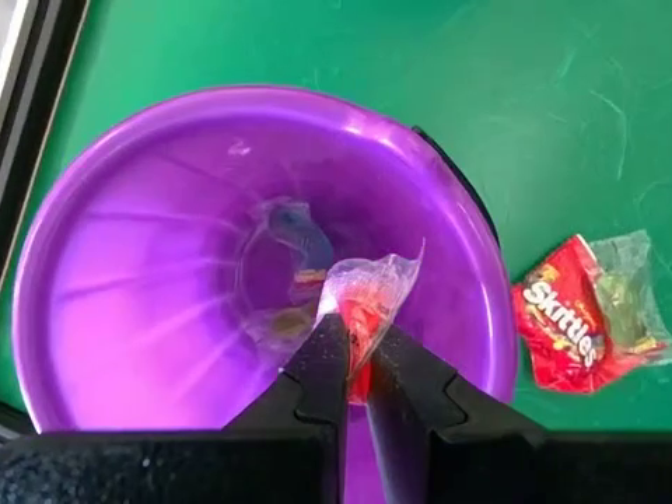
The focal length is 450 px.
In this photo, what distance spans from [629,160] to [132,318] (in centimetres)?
27.4

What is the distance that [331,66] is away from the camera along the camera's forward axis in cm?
26.2

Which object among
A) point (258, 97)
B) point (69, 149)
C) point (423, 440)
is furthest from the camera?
point (69, 149)

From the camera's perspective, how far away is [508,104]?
25.9cm

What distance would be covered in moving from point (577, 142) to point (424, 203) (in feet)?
0.551

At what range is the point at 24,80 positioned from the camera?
0.857 feet

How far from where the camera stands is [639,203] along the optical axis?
26.1 cm

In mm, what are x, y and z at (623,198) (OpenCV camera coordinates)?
(162, -30, 262)

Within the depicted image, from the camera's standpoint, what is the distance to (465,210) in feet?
0.446

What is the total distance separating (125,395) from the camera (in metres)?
0.185

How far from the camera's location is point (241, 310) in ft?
0.881

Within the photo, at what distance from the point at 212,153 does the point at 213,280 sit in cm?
11.5

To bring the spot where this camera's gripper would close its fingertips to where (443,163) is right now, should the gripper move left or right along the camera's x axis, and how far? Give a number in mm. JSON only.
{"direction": "right", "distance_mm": 26}

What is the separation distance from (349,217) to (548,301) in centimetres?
12.2

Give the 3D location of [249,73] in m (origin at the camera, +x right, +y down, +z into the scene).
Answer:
(-0.051, -0.105, 0.265)

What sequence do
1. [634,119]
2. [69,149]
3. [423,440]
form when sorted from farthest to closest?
[69,149] > [634,119] > [423,440]

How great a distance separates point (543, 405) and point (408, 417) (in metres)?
0.249

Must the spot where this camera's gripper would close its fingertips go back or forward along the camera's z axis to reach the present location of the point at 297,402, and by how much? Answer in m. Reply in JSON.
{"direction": "back", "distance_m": 0.045}

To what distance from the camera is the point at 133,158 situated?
0.148 metres

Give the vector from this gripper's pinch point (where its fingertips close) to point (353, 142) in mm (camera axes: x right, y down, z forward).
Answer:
(0, -53, 25)

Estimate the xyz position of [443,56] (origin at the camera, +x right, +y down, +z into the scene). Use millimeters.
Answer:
(60, -110, 258)

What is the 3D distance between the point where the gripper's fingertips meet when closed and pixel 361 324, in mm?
11

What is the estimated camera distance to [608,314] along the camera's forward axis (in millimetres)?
260

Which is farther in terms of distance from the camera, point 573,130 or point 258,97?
point 573,130

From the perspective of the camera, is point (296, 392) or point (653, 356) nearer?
point (296, 392)

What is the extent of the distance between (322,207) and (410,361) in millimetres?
171

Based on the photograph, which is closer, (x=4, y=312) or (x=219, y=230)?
(x=219, y=230)
